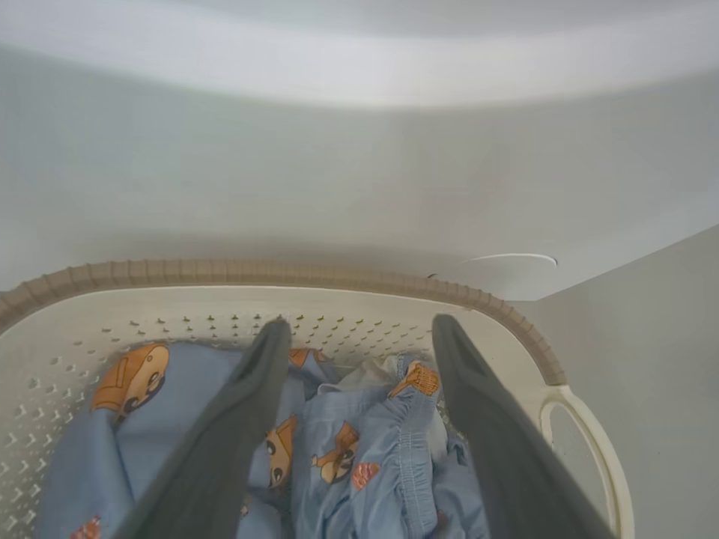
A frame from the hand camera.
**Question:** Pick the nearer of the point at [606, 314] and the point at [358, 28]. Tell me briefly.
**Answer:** Should be the point at [358, 28].

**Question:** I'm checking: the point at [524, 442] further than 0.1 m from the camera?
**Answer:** No.

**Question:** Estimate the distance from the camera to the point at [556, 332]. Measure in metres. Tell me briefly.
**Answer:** Approximately 0.374 m.

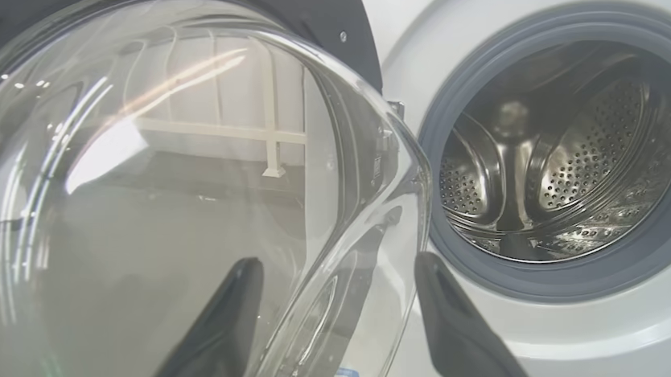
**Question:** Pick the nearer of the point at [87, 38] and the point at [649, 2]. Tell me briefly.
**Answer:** Should be the point at [87, 38].

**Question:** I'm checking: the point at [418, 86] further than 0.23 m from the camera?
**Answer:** Yes.

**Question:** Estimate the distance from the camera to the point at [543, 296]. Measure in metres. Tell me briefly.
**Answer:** Approximately 0.469 m.

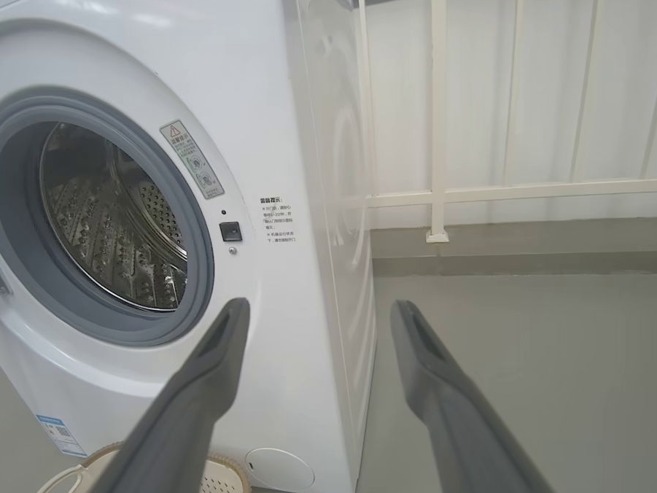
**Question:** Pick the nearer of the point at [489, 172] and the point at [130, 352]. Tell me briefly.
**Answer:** Should be the point at [130, 352].

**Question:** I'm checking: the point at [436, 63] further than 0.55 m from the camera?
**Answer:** Yes.

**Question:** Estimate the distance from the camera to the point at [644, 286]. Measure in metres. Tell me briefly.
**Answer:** Approximately 0.944 m.

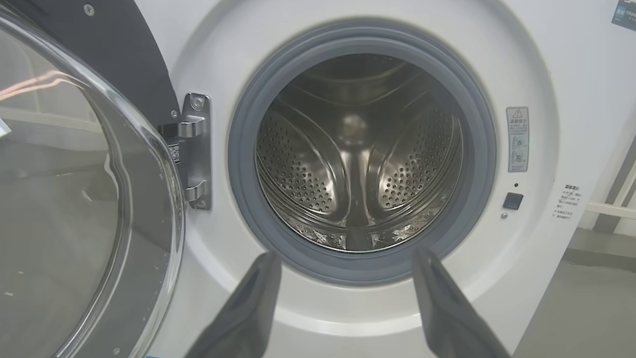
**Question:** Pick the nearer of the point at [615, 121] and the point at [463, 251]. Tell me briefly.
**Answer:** Should be the point at [615, 121].

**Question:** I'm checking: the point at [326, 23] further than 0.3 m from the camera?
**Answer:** Yes.

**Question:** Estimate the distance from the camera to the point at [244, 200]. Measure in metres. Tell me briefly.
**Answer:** Approximately 0.426 m.

